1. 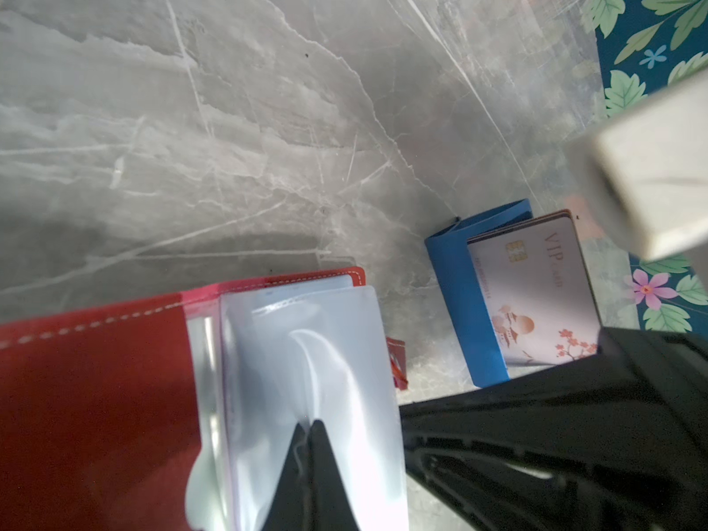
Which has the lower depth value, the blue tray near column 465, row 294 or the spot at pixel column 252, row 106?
spot at pixel column 252, row 106
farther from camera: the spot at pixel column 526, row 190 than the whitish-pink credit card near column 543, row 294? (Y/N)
Y
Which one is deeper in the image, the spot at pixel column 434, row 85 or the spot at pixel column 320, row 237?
spot at pixel column 434, row 85
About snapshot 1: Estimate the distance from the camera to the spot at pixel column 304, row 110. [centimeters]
14.7
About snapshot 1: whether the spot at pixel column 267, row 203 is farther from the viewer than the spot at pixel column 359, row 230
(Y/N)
N
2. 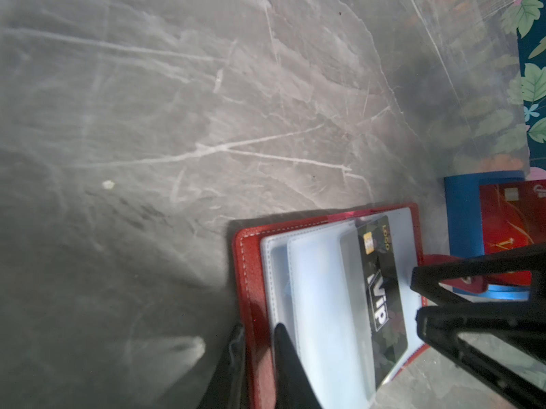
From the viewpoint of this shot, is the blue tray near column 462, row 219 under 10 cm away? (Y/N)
N
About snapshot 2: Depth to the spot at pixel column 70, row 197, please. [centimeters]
6.5
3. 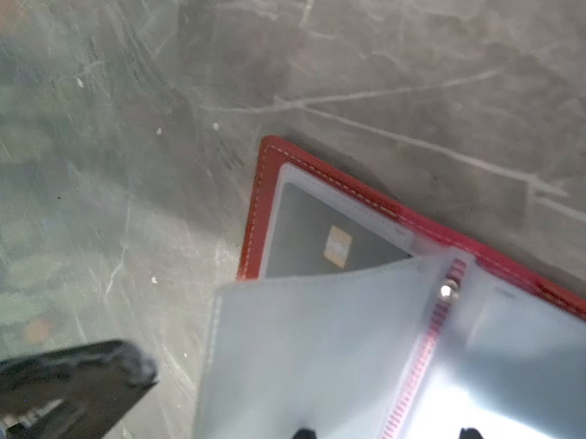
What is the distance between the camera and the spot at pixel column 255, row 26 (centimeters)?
14.1
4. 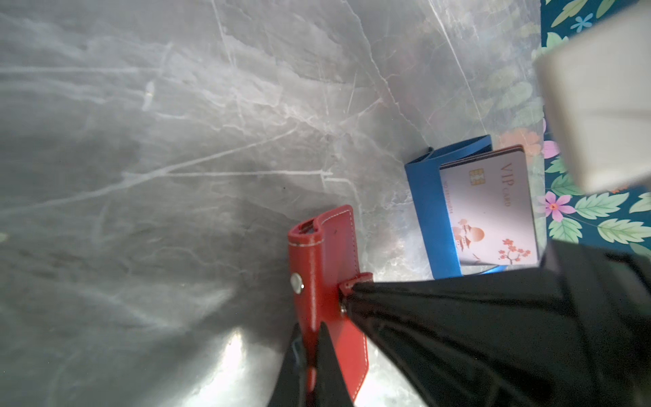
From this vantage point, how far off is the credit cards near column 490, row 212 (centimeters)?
17.4
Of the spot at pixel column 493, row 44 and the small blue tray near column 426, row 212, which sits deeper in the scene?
spot at pixel column 493, row 44
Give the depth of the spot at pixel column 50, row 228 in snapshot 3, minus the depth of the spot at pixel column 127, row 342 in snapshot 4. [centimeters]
20.8
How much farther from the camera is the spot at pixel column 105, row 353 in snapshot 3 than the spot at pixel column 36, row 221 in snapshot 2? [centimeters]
3.4
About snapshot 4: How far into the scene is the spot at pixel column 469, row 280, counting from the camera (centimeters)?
8.2
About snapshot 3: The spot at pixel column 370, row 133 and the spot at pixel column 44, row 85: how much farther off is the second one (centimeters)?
14.1
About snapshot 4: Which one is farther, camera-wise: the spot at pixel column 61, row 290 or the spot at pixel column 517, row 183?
spot at pixel column 517, row 183
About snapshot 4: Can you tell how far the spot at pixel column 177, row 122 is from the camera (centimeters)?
9.2
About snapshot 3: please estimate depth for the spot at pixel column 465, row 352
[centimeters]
10.5
